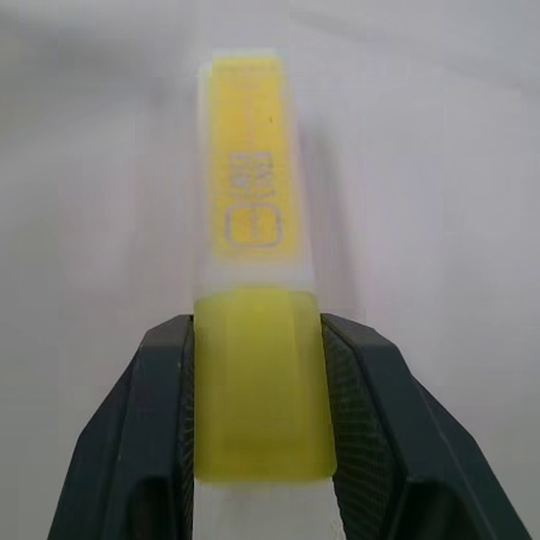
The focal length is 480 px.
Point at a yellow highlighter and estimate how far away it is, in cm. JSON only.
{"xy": [262, 406], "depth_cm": 7.9}
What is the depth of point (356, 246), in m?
0.141
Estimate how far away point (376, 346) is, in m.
0.075
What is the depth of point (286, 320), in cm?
8.6
